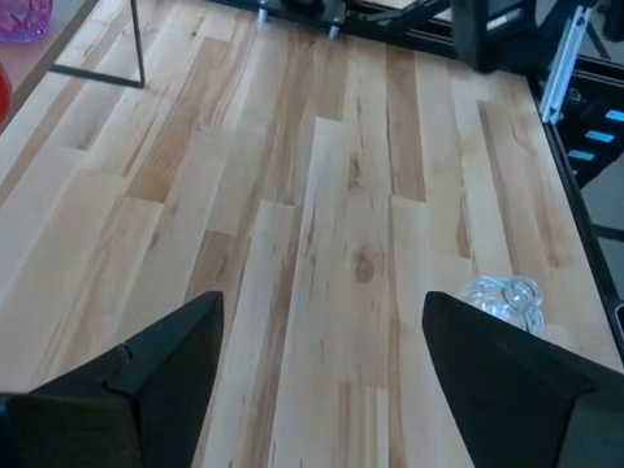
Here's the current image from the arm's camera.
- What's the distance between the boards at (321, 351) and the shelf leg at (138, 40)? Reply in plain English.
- They're about 36.5 centimeters apart.
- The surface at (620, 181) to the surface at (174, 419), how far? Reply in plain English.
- ~248.5 centimeters
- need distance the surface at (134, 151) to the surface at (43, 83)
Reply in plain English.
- About 14.3 centimeters apart.
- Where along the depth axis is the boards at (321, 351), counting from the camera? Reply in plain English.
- The boards at (321, 351) sit about 34.5 centimeters away.
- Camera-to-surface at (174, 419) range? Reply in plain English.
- Its depth is about 7.2 centimeters.
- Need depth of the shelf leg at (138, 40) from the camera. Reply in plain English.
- About 43.3 centimeters from the camera.
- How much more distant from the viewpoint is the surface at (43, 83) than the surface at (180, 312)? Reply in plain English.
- Around 36.1 centimeters deeper.
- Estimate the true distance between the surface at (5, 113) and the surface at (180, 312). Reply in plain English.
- ~20.6 centimeters
